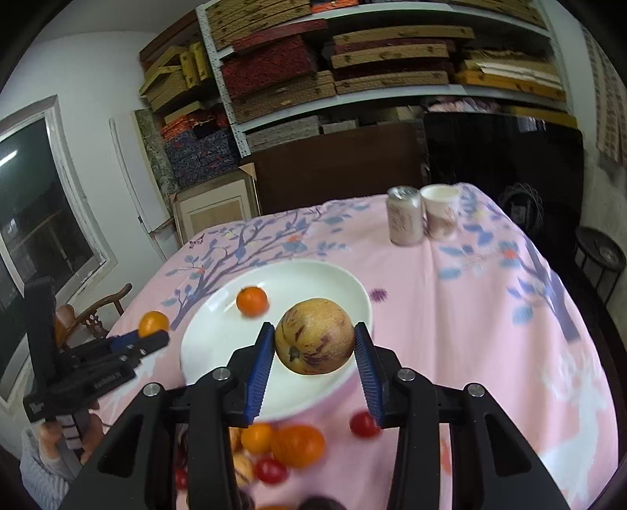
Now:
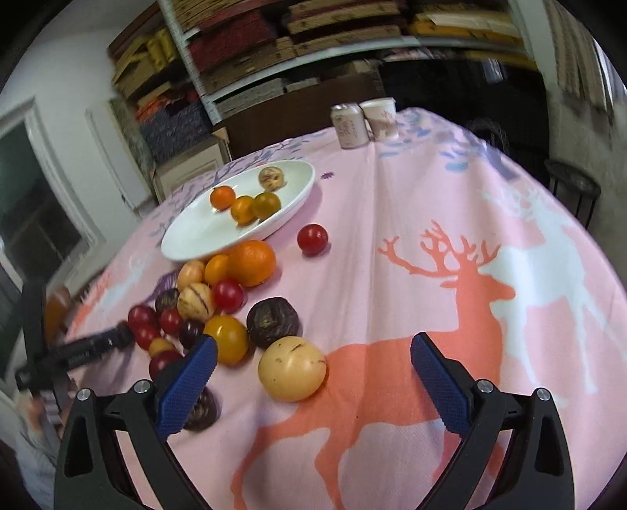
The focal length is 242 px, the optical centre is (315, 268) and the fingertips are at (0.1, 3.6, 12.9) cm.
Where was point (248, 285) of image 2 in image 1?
[292, 465]
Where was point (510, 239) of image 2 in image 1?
[550, 434]
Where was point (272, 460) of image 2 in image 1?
out of view
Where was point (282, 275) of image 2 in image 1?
[330, 455]
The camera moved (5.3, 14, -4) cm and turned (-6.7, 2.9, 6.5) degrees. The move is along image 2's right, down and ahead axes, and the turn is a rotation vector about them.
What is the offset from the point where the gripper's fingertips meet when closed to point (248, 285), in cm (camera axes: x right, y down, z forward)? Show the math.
Same point in image 1: (292, 465)
Lens distortion: too large to triangulate
Depth by eye ≈ 21.7 cm
Right of the camera ≈ -6.2 cm
Down from the camera ≈ 1.6 cm
Offset = (right, down, depth) - fingertips = (-6.2, 1.6, 21.7) - (0.1, 3.6, 12.9) = (-6.3, -2.0, 8.8) cm
Between the fingers? no
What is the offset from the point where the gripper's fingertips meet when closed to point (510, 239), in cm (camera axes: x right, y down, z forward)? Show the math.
Same point in image 1: (550, 434)
Lens distortion: too large to triangulate
Depth by eye ≈ 16.0 cm
Right of the camera ≈ 17.2 cm
Down from the camera ≈ -2.6 cm
Offset = (right, down, depth) - fingertips = (17.2, -2.6, 16.0) - (0.1, 3.6, 12.9) = (17.1, -6.2, 3.1) cm
Between the fingers? no
